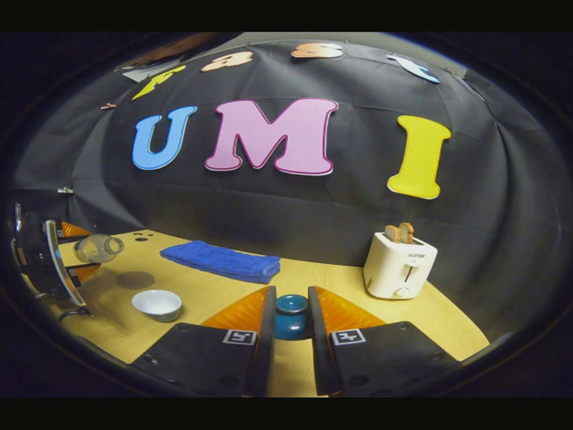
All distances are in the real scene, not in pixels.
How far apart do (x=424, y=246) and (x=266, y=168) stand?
45.8cm

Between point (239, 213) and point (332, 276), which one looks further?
point (239, 213)

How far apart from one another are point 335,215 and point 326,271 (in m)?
0.181

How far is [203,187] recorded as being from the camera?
0.584 m

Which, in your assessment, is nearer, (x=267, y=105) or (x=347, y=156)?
(x=347, y=156)

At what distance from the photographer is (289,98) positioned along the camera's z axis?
1.681 feet

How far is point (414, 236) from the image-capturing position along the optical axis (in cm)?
45.4

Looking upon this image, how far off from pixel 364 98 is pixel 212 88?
577mm

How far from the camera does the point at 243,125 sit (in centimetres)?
53.2

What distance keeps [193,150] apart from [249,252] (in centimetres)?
44.5

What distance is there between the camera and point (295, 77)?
511 millimetres

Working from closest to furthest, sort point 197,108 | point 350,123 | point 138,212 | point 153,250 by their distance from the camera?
point 350,123 → point 153,250 → point 197,108 → point 138,212

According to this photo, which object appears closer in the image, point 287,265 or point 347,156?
point 347,156

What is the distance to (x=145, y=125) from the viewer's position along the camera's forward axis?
60.4cm

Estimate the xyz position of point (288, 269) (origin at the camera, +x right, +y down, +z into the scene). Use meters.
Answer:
(0.005, 0.174, 0.515)

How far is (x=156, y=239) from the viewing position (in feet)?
2.049

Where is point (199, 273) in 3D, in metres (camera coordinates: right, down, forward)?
(-0.223, 0.167, 0.427)

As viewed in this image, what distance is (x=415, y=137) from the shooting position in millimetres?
419

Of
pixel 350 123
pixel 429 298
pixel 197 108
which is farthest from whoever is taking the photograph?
pixel 197 108

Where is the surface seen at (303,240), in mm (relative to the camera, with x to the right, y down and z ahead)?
(50, 85, 560)

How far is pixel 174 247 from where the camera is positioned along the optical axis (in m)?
0.538

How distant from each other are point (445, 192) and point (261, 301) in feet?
1.916

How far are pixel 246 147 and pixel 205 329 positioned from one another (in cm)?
55.6
